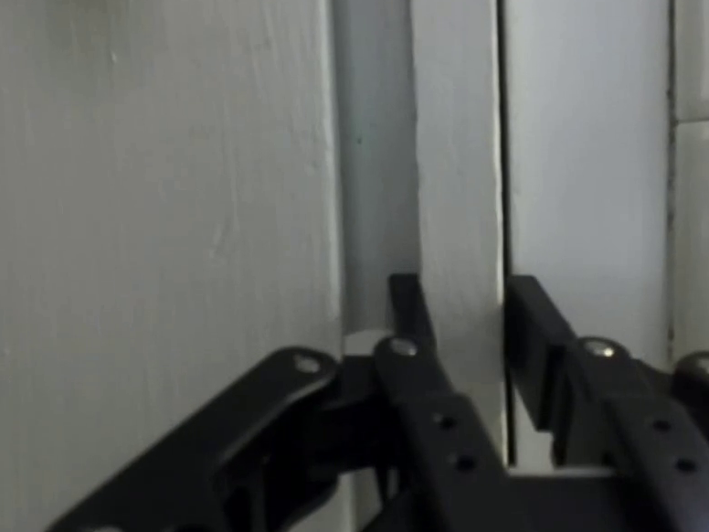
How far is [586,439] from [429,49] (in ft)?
0.296

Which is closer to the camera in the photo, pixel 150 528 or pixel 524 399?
pixel 150 528

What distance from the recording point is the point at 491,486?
0.277ft

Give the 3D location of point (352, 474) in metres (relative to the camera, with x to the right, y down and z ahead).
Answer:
(-0.001, 0.056, 0.181)

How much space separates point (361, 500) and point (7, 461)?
104 mm

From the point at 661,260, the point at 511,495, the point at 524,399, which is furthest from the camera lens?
the point at 661,260

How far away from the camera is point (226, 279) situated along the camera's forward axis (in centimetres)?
17.4

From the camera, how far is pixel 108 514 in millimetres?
85

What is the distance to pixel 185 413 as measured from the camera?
0.601ft

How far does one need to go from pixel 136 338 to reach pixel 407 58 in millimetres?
103

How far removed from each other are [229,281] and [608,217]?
9.8 centimetres

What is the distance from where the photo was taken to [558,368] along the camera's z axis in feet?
0.431

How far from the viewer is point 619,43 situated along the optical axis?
0.539 ft

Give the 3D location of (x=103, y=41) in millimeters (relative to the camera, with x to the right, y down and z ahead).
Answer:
(-64, -58, 169)

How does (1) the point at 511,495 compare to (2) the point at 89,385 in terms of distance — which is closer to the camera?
(1) the point at 511,495

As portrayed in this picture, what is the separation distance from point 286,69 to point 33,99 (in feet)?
0.229

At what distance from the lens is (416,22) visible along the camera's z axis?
0.500ft

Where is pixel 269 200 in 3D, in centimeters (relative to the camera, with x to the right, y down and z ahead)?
(-2.2, -1.7, 16.9)

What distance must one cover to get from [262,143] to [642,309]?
0.105 meters

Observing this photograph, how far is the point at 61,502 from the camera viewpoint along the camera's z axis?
195 millimetres

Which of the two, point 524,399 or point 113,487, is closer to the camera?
point 113,487

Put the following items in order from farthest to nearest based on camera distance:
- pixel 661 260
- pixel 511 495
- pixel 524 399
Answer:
1. pixel 661 260
2. pixel 524 399
3. pixel 511 495

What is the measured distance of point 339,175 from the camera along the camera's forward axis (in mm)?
170
